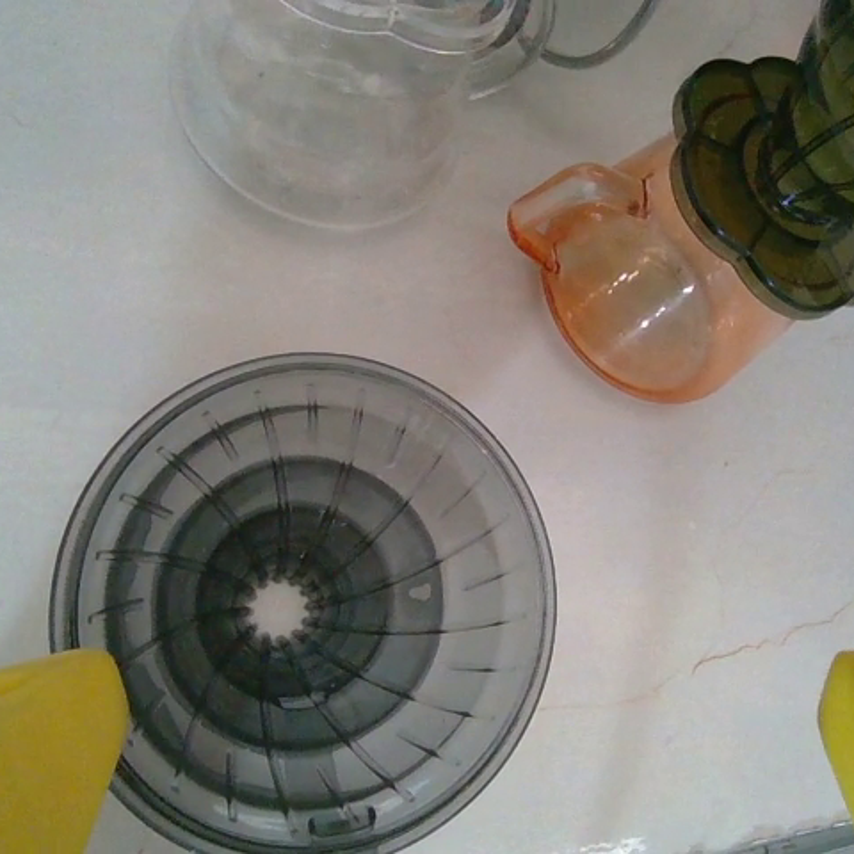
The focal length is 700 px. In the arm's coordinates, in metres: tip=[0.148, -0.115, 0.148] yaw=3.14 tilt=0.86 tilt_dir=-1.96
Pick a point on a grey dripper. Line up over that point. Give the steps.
Grey dripper: pixel (301, 596)
Going straight down, the gripper lands at: (310, 677)
Gap right in the picture ~ 0.001 m
Gap up in the picture ~ 0.024 m
Picture right, in the arm's axes = (cos(yaw), sin(yaw)) = (cos(3.14), sin(3.14)) = (-1.000, 0.002)
Picture up, in the arm's axes = (-sin(yaw), cos(yaw)) = (-0.002, -1.000)
Move = gap right * picture right + gap up * picture up = 0.001 * (-1.000, 0.002) + 0.024 * (-0.002, -1.000) = (-0.001, -0.024) m
Target = tip + move = (0.148, -0.115) + (-0.001, -0.024) = (0.147, -0.139) m
Distance to move = sqrt((-0.001)**2 + (-0.024)**2) = 0.024 m
Lined up before moving (within 0.02 m)? 0.024 >= 0.02, so no
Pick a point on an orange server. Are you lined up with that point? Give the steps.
Orange server: pixel (648, 303)
Going straight down, the gripper lands at: (310, 677)
Gap right in the picture ~ 0.116 m
Gap up in the picture ~ 0.131 m
Picture right, in the arm's axes = (cos(yaw), sin(yaw)) = (cos(3.14), sin(3.14)) = (-1.000, 0.002)
Picture up, in the arm's axes = (-sin(yaw), cos(yaw)) = (-0.002, -1.000)
Move = gap right * picture right + gap up * picture up = 0.116 * (-1.000, 0.002) + 0.131 * (-0.002, -1.000) = (-0.116, -0.131) m
Target = tip + move = (0.148, -0.115) + (-0.116, -0.131) = (0.032, -0.246) m
Distance to move = sqrt((-0.116)**2 + (-0.131)**2) = 0.175 m
Lined up (within 0.02 m)? 0.175 >= 0.02, so no
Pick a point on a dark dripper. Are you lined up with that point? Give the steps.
Dark dripper: pixel (790, 169)
Going straight down, the gripper lands at: (310, 677)
Gap right in the picture ~ 0.119 m
Gap up in the picture ~ 0.143 m
Picture right, in the arm's axes = (cos(yaw), sin(yaw)) = (cos(3.14), sin(3.14)) = (-1.000, 0.002)
Picture up, in the arm's axes = (-sin(yaw), cos(yaw)) = (-0.002, -1.000)
Move = gap right * picture right + gap up * picture up = 0.119 * (-1.000, 0.002) + 0.143 * (-0.002, -1.000) = (-0.119, -0.143) m
Target = tip + move = (0.148, -0.115) + (-0.119, -0.143) = (0.029, -0.258) m
Distance to move = sqrt((-0.119)**2 + (-0.143)**2) = 0.186 m
Lined up (within 0.02 m)? 0.186 >= 0.02, so no
